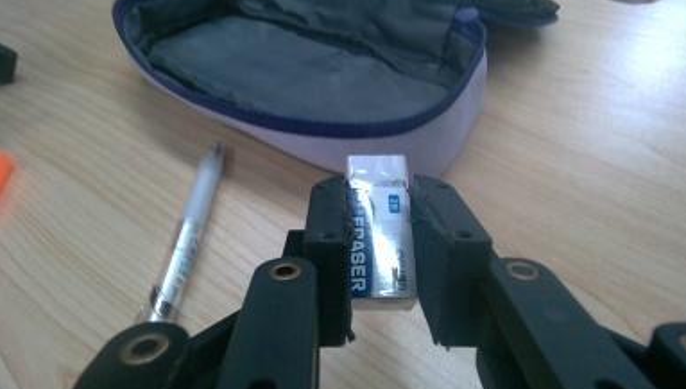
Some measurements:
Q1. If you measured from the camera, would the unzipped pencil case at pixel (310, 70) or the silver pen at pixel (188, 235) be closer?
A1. The silver pen.

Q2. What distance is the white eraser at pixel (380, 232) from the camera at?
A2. Approx. 9 cm.

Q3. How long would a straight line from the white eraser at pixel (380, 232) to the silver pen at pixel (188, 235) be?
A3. Approx. 11 cm.

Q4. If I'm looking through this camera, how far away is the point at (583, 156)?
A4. Approx. 20 cm.

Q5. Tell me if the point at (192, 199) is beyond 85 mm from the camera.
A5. Yes.

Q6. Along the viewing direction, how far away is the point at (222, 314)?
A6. Approx. 15 cm.

